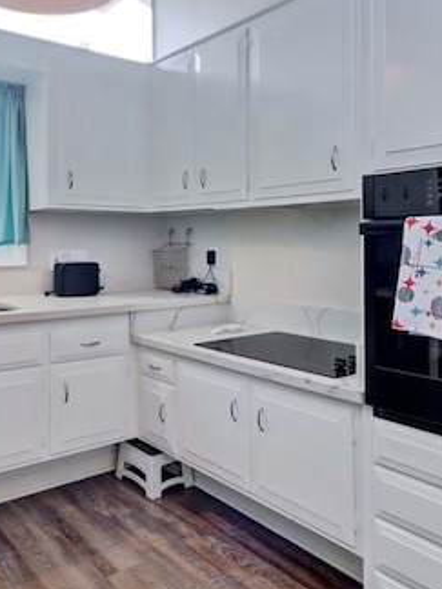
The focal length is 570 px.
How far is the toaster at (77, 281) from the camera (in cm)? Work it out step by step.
Endpoints: (52, 279), (100, 279)
Physical size ≈ 26.2 cm
Apparent size = 100 - 52 = 48 px
Distance from the camera = focal length · physical size / apparent size = 570 · 26.2 / 48 = 311.1 cm
